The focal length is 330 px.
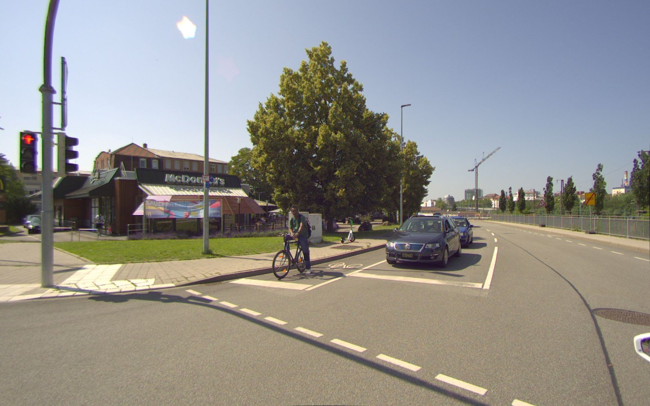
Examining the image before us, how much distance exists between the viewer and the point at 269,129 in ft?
65.0

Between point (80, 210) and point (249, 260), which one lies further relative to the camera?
point (80, 210)

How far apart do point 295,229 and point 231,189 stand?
985 inches

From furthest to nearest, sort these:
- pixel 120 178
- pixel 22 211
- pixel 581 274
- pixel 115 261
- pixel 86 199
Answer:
pixel 22 211 > pixel 86 199 > pixel 120 178 > pixel 115 261 > pixel 581 274

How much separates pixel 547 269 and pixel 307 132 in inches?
555

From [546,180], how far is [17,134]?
161 feet

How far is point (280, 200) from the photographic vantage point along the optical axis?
20892 millimetres

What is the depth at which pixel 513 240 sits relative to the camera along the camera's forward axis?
16.8 m

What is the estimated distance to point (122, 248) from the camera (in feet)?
35.4

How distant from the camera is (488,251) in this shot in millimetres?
12622

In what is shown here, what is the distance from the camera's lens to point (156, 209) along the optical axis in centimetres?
1808

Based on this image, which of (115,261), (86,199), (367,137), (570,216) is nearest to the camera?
(115,261)

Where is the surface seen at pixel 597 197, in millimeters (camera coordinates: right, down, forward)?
(22889, -678, 28231)

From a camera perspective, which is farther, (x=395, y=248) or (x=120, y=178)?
(x=120, y=178)

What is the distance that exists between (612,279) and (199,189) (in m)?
28.1

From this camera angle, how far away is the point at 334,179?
19.4m

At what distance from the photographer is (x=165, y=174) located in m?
28.4

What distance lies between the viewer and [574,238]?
19001 millimetres

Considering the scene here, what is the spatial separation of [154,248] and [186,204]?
26.4 feet

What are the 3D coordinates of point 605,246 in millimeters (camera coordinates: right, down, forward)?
(12385, 1758, 14854)

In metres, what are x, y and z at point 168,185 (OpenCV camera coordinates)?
(-13.25, -1.55, 27.76)

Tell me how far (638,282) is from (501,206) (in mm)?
68156
